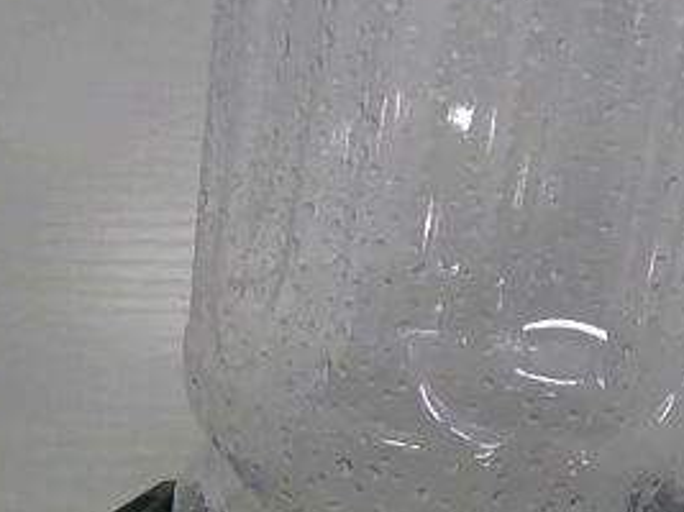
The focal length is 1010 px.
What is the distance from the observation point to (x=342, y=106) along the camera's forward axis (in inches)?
6.88

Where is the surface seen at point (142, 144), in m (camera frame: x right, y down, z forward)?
(-0.046, -0.025, 0.245)

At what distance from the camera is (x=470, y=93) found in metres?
0.172

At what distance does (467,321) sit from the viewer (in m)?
0.166

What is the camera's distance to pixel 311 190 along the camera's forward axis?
175 millimetres

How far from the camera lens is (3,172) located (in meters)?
0.244

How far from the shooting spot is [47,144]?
0.798 feet

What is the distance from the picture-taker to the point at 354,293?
16.9cm

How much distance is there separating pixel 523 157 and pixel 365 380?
0.155 feet

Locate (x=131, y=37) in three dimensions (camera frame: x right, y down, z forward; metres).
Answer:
(-0.047, -0.049, 0.244)

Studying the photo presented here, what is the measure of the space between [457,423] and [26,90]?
139 millimetres

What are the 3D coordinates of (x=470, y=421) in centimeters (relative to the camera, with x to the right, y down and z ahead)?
(2.1, 2.6, 15.8)

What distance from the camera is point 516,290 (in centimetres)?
17.0

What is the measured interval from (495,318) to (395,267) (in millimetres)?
19

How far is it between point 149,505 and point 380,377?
0.047 meters

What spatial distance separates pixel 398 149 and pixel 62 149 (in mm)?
102

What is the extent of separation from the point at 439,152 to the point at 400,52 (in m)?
0.018

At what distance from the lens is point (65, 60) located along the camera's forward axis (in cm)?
24.3
